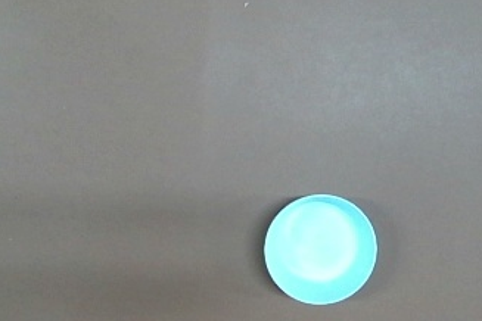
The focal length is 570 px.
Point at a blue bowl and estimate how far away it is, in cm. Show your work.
Location: (322, 239)
Edge pixels: (264, 249), (376, 249)
Apparent size = 376 - 264 = 112 px
True size: about 12.3 cm
Distance from the camera = focal length * true size / apparent size = 570 * 12.3 / 112 = 62.6 cm
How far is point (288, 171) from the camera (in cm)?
64.3
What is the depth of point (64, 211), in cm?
65.2
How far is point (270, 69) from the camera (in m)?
0.628
